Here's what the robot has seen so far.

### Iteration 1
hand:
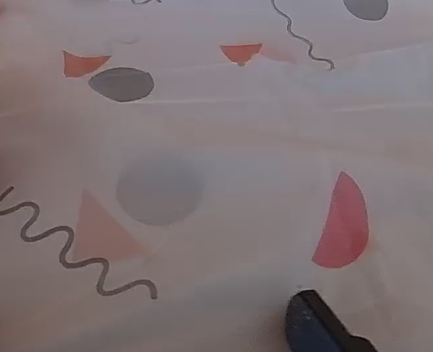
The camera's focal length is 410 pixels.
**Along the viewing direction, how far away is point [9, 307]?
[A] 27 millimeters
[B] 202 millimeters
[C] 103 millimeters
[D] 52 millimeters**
[C] 103 millimeters


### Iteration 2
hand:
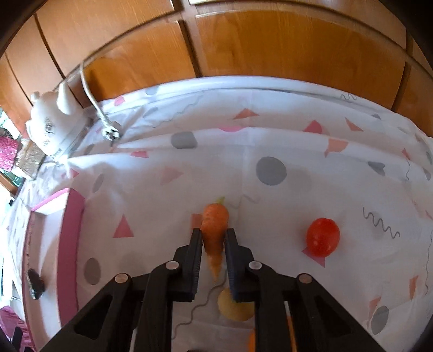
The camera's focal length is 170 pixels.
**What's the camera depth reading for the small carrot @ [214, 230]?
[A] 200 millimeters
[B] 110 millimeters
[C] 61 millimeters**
[B] 110 millimeters


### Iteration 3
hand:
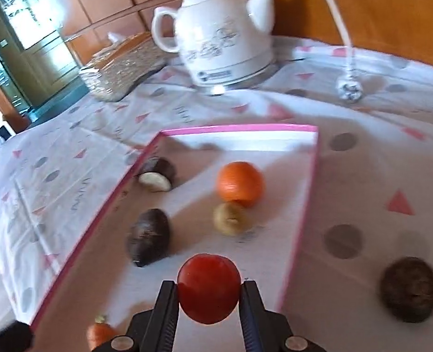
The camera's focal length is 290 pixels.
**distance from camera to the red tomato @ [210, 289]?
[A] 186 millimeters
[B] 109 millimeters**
[B] 109 millimeters

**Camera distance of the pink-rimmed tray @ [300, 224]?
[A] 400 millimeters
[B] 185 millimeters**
[B] 185 millimeters

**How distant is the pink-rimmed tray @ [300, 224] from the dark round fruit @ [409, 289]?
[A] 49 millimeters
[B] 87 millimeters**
[B] 87 millimeters

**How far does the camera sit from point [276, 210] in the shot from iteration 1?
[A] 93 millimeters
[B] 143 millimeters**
[B] 143 millimeters

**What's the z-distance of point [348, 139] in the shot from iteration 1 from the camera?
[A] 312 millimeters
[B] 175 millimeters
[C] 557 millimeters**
[B] 175 millimeters

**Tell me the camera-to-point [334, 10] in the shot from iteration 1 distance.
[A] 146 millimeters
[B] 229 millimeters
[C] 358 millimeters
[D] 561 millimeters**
[B] 229 millimeters

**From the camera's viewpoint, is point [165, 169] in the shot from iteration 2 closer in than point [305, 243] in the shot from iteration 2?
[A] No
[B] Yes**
[A] No

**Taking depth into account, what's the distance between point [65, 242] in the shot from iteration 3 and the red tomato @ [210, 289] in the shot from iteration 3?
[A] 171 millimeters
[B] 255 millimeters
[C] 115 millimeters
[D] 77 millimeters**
[B] 255 millimeters

